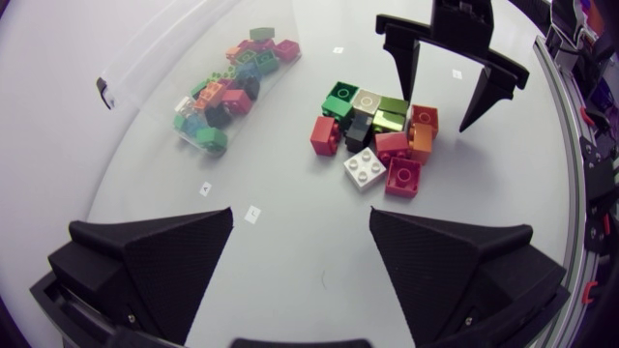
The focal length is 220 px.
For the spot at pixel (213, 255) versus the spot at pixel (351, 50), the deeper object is the spot at pixel (351, 50).
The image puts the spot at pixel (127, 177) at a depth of 35.0 cm.
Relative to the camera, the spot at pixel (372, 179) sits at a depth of 20.2 cm.
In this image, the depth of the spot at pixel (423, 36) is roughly 15.4 cm.
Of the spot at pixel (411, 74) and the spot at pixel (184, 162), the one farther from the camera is the spot at pixel (184, 162).
